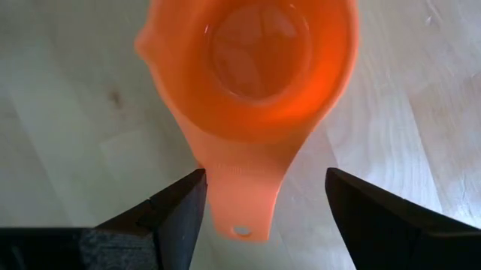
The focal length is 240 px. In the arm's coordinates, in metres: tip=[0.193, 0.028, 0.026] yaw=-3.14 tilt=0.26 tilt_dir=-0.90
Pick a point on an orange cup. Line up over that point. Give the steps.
Orange cup: at (249, 58)
Where the gripper would land: (265, 177)
Offset right in the picture ≈ -0.011 m
Offset up in the picture ≈ 0.055 m
Picture right, in the arm's axes = (cos(yaw), sin(yaw)) = (cos(-3.14), sin(-3.14)) = (-1.000, -0.002)
Picture up, in the arm's axes = (-sin(yaw), cos(yaw)) = (0.002, -1.000)
Move = offset right * picture right + offset up * picture up = -0.011 * (-1.000, -0.002) + 0.055 * (0.002, -1.000) = (0.011, -0.055) m
New position = tip + move = (0.193, 0.028) + (0.011, -0.055) = (0.204, -0.027) m
Distance to move = sqrt(0.011^2 + (-0.055)^2) = 0.056 m
Lined up before moving (within 0.02 m)? 0.056 >= 0.02, so no
